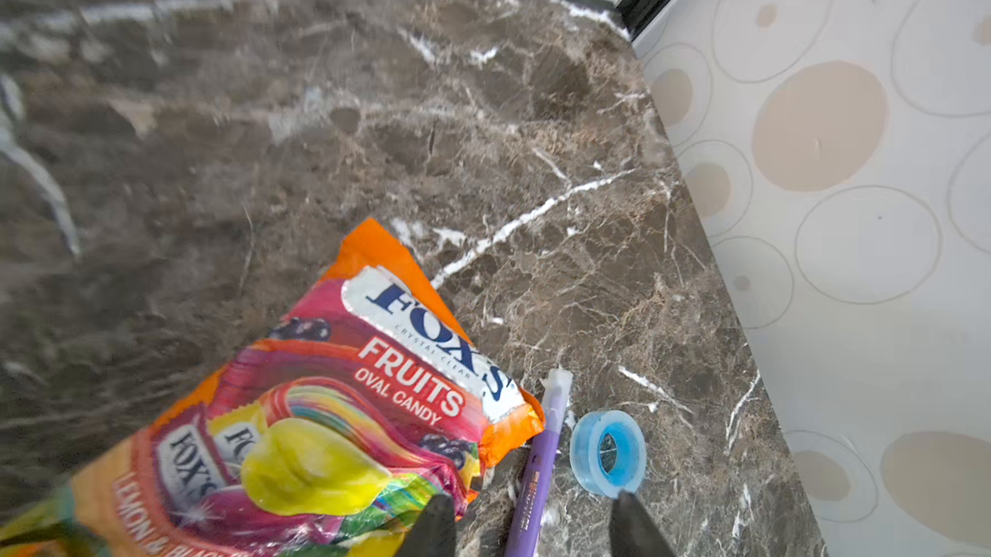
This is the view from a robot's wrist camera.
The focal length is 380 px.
Question: How close are the fingertips to the purple pen seen at column 522, row 537, distance-wise?
Answer: Distance from the claw tips to the purple pen seen at column 522, row 537 is estimated at 123 millimetres.

Question: Approach-axis distance from fingertips to the blue tape roll seen at column 607, row 454, please.
Answer: The gripper's remaining advance to be level with the blue tape roll seen at column 607, row 454 is 111 millimetres.

Question: Operator check: the blue tape roll seen at column 607, row 454 left or right of TCP?
Answer: Aligning the TCP with the blue tape roll seen at column 607, row 454 requires a shift to the right.

